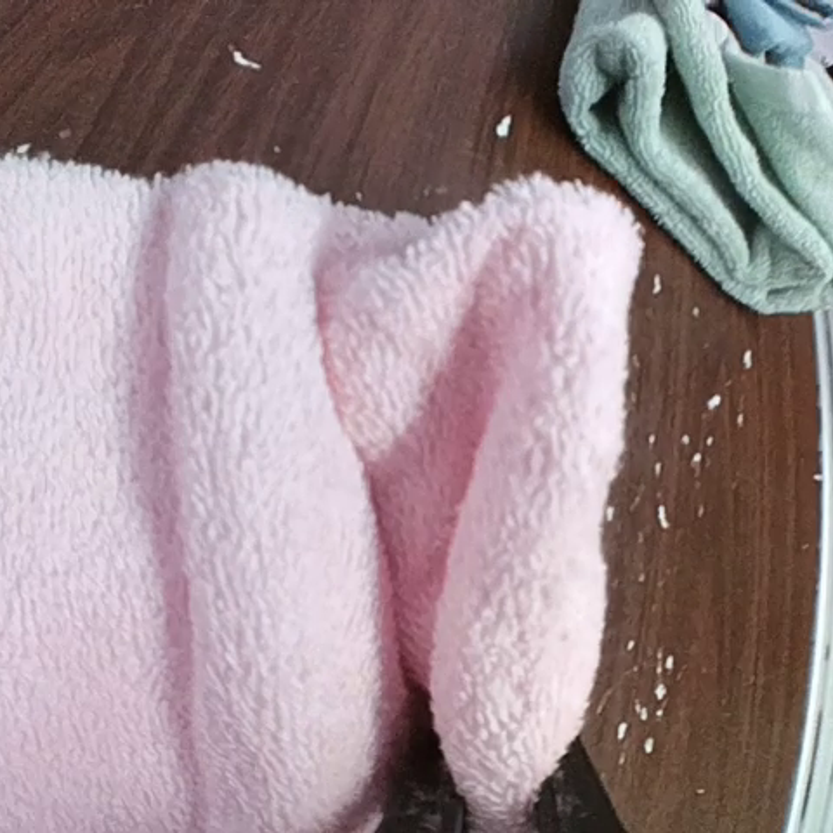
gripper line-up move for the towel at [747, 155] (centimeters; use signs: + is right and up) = +7.6, +10.1
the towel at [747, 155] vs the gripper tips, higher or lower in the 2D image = higher
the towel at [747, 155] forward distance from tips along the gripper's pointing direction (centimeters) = 11.5
